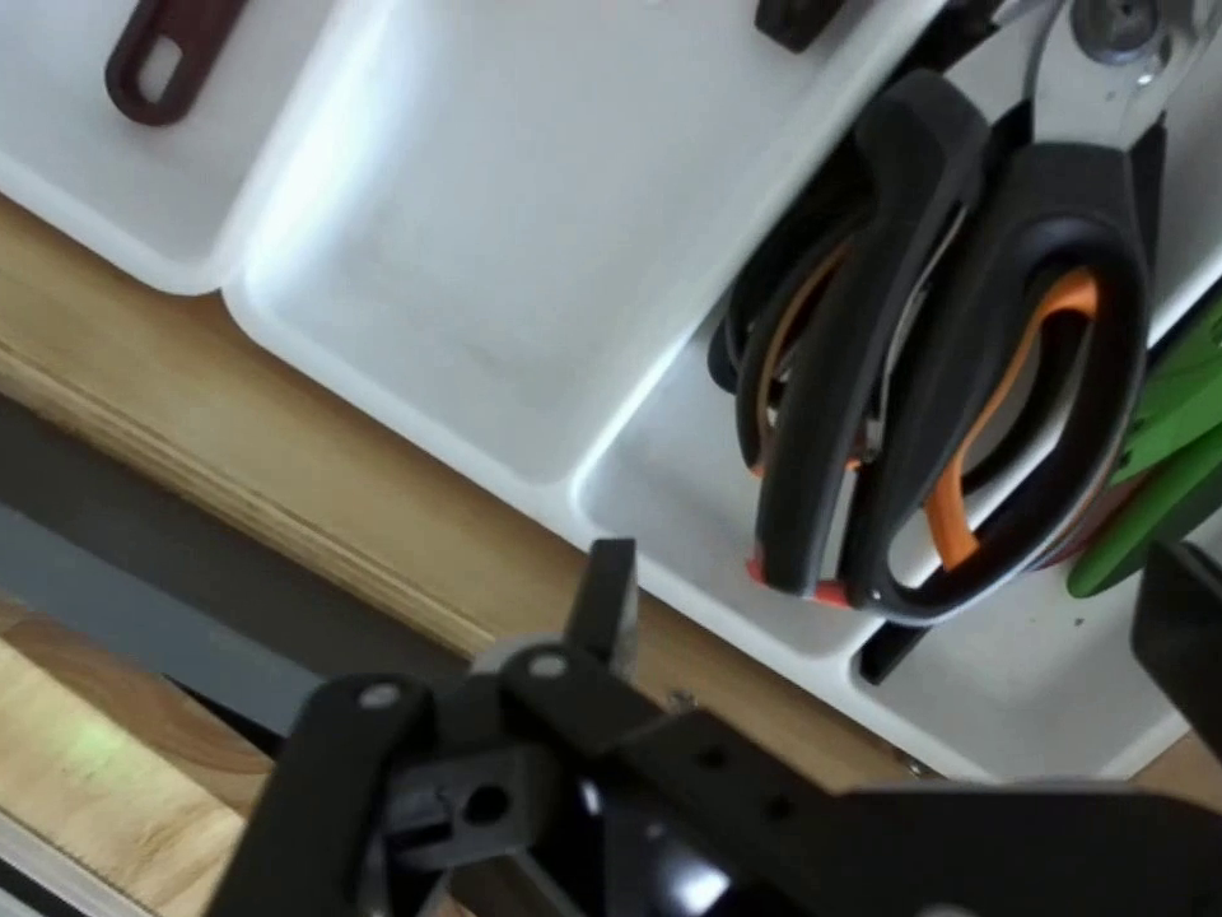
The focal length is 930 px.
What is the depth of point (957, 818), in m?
0.090
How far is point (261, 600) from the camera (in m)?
0.209
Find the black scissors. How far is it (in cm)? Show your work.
Position in the image: (950, 288)
Endpoints: (808, 250), (1146, 330)
Size in the image = √((1146 − 808)² + (330 − 250)²) = 347 px
Actual size ≈ 7.5 cm
Depth = focal length × actual size / size in the image = 930 × 7.5 / 347 = 20.1 cm
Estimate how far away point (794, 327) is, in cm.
21.4
